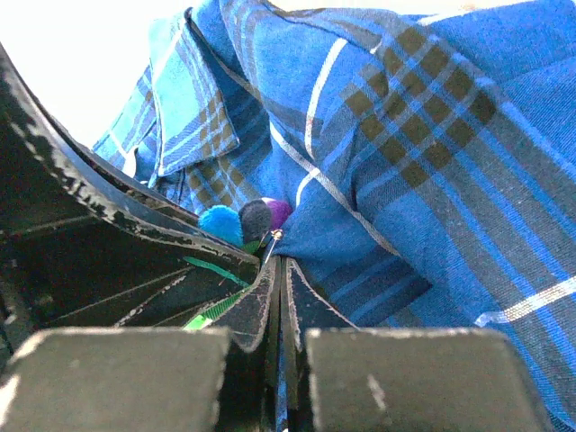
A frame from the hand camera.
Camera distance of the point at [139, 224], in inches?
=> 3.5 in from the camera.
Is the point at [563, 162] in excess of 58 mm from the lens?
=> Yes.
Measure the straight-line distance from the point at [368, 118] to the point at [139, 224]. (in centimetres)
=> Looks like 7.5 cm.
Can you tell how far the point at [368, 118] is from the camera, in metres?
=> It's about 0.112 m away.
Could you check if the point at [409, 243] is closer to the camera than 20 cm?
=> Yes.
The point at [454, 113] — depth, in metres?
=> Roughly 0.103 m from the viewpoint.
